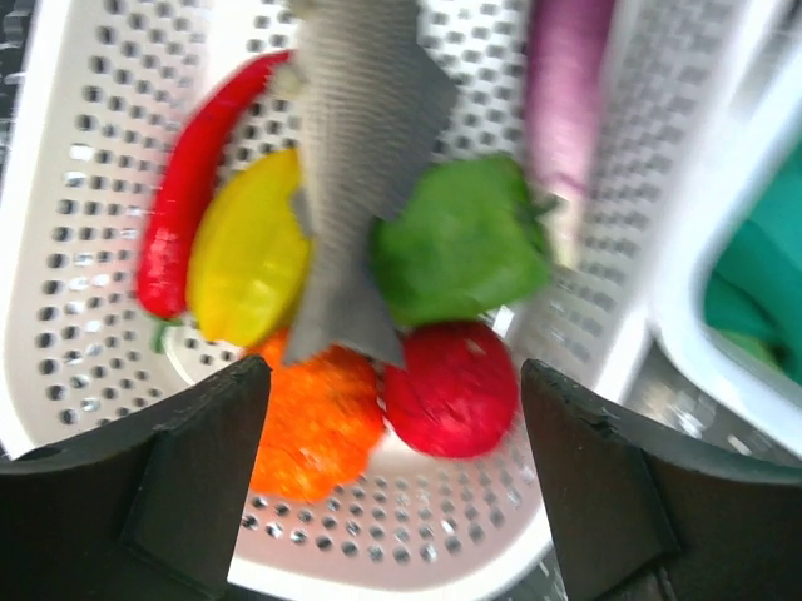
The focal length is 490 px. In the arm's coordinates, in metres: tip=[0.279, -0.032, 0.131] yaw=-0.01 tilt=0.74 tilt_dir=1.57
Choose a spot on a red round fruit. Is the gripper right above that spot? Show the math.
Red round fruit: at (453, 403)
Spot straight below the gripper: (398, 347)
Offset right in the picture ≈ 0.023 m
Offset up in the picture ≈ -0.028 m
Picture right, in the arm's axes = (cos(yaw), sin(yaw)) = (cos(-0.01), sin(-0.01)) = (1.000, -0.010)
Picture up, in the arm's axes = (-sin(yaw), cos(yaw)) = (0.010, 1.000)
Move = offset right × picture right + offset up × picture up = 0.023 × (1.000, -0.010) + (-0.028) × (0.010, 1.000) = (0.023, -0.028) m
New position = tip + move = (0.279, -0.032) + (0.023, -0.028) = (0.302, -0.060) m
Distance to move = √(0.023² + (-0.028)²) = 0.036 m
Lined up (within 0.02 m)? 0.036 ≥ 0.02, so no
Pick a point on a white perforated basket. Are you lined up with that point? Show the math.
White perforated basket: at (427, 529)
Spot straight below the gripper: (398, 347)
Offset right in the picture ≈ 0.015 m
Offset up in the picture ≈ -0.094 m
Picture right, in the arm's axes = (cos(yaw), sin(yaw)) = (cos(-0.01), sin(-0.01)) = (1.000, -0.010)
Picture up, in the arm's axes = (-sin(yaw), cos(yaw)) = (0.010, 1.000)
Move = offset right × picture right + offset up × picture up = 0.015 × (1.000, -0.010) + (-0.094) × (0.010, 1.000) = (0.014, -0.094) m
New position = tip + move = (0.279, -0.032) + (0.014, -0.094) = (0.293, -0.126) m
Distance to move = √(0.014² + (-0.094)²) = 0.095 m
Lined up (within 0.02 m)? 0.095 ≥ 0.02, so no
